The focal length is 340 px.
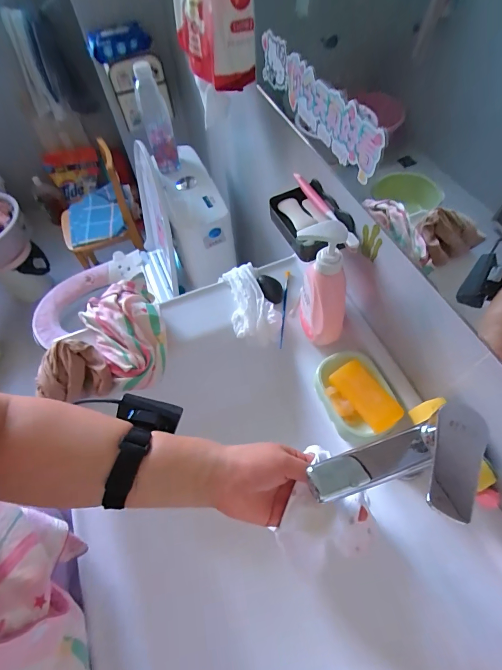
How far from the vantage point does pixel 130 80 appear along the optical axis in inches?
44.44

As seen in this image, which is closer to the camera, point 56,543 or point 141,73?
point 56,543

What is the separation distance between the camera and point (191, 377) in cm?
60.9

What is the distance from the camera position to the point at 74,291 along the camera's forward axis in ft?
4.261

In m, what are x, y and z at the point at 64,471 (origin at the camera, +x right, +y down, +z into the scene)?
(-0.168, 0.123, 0.311)

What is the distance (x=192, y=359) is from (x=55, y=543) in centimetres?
31.3

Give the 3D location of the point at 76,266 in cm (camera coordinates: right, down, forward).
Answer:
(-112.3, -44.0, 221.6)

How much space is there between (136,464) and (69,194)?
235.6 centimetres

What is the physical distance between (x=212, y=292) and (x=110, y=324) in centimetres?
18.8

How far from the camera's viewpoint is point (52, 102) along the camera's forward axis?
1643mm

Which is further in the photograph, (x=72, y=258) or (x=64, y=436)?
(x=72, y=258)

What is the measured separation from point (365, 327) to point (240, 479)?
0.368 meters

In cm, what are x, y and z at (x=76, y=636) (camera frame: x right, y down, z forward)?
(-18.5, 31.9, 36.4)

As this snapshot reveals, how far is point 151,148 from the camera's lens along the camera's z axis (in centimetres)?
99.3

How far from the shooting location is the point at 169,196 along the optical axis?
37.33 inches

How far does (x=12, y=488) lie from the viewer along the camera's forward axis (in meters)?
0.312

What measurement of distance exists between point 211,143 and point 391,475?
2.630 ft

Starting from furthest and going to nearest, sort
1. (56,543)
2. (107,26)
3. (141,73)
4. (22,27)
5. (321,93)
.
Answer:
(22,27) > (107,26) > (141,73) > (56,543) > (321,93)

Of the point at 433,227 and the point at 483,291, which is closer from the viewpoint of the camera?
the point at 483,291

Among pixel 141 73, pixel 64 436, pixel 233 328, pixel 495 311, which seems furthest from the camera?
pixel 141 73

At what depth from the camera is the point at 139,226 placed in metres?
1.978

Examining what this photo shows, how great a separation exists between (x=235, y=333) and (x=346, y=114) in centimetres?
40.6

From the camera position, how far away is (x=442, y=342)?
0.436 meters
